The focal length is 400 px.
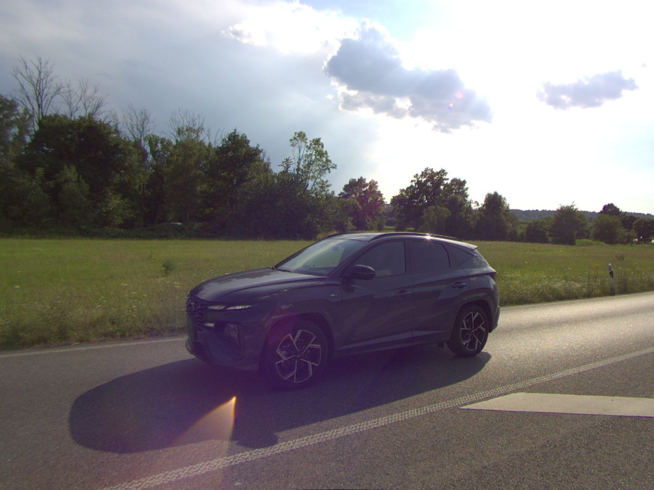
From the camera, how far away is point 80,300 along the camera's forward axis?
8.34m

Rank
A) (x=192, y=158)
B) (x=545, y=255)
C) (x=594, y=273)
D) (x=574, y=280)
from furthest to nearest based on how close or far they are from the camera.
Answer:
1. (x=192, y=158)
2. (x=545, y=255)
3. (x=594, y=273)
4. (x=574, y=280)

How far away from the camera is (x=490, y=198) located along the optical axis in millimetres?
75691

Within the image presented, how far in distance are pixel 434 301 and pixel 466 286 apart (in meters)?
0.64

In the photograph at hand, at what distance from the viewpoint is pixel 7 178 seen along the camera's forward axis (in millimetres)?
36476

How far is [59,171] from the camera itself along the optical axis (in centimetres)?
3825

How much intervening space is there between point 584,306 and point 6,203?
4354 centimetres

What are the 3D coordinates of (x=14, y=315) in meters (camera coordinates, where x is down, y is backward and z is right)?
(1.11, -6.77, -5.06)

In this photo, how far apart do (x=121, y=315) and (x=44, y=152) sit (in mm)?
43694

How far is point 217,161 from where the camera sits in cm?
5319

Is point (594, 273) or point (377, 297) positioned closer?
point (377, 297)

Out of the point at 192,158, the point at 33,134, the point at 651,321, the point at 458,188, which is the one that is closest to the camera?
the point at 651,321

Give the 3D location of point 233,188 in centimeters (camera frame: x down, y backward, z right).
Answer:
(-678, -5127, -1172)

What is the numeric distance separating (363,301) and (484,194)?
78.1m

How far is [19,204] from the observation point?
36567mm

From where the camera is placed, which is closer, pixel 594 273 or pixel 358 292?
pixel 358 292

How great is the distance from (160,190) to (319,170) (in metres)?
23.3

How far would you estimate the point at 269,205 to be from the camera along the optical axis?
4798cm

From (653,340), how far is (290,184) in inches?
1903

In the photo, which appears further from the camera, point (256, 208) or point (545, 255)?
point (256, 208)

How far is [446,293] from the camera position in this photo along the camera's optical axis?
5.24m

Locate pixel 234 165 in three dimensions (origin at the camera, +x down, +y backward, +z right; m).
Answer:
(-9.71, -51.45, -11.62)

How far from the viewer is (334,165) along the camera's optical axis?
52066mm
